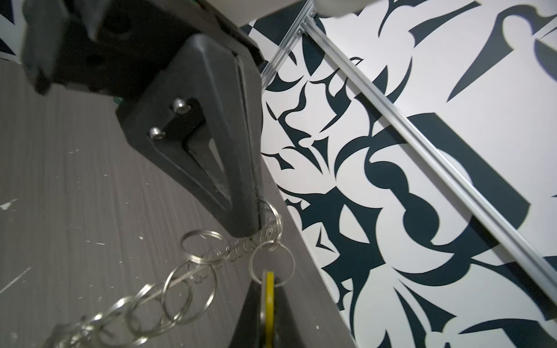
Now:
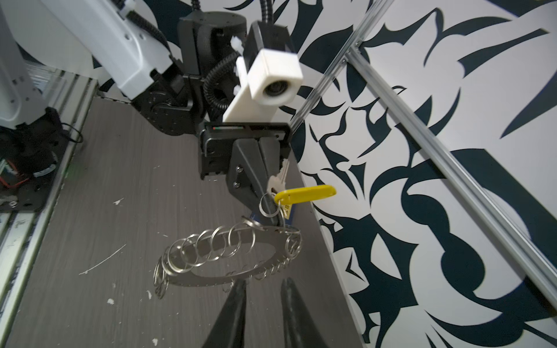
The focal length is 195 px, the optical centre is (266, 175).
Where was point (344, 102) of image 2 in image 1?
[302, 76]
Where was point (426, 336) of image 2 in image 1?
[393, 290]
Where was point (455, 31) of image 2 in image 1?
[405, 2]
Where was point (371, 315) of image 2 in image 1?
[343, 283]
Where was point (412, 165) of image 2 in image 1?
[373, 134]
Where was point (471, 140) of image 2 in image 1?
[423, 105]
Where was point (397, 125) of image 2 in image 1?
[356, 96]
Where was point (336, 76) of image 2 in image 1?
[292, 49]
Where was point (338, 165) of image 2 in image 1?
[301, 142]
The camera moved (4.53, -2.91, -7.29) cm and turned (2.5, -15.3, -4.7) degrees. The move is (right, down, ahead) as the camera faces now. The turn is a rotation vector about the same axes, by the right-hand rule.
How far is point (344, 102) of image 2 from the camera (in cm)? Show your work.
Same point in image 1: (302, 76)
Lens distortion: small
With the camera's turn undone = (302, 76) rotated by (-2.5, 15.3, 4.7) degrees = (367, 83)
Parallax in x = 367 − 344 = 23 px
Pixels from centre = 367 − 266 = 101 px
Depth = (focal length × move right − pixels from centre × move ahead) / parallax = (195 × 4.53 − 101 × (-7.29)) / 23 = (883.35 − (-736.29)) / 23 = 1619.64 / 23 = 70.4 cm
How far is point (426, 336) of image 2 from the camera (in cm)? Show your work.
Same point in image 1: (393, 290)
Lens distortion: small, but non-square pixels can throw off triangulation
Depth ≈ 45.9 cm
